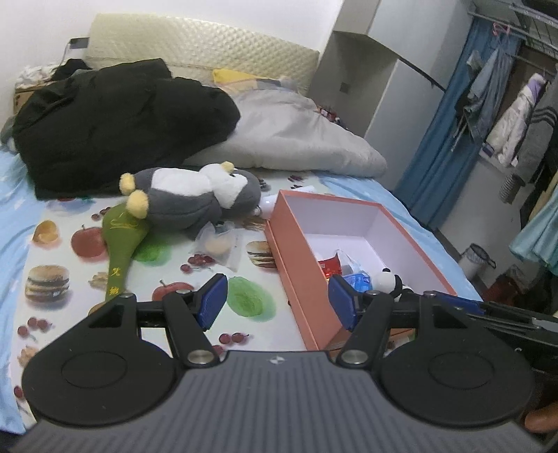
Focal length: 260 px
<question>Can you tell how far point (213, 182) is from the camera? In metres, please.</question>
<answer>0.551m</answer>
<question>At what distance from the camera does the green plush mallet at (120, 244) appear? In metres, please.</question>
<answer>0.399m</answer>
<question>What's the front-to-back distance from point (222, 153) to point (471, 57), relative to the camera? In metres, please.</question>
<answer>0.570m</answer>
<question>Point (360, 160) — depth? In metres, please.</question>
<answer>1.071m</answer>
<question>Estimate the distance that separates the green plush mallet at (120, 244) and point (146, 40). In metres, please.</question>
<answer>1.755m</answer>
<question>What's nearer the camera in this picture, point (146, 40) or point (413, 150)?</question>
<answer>Point (146, 40)</answer>
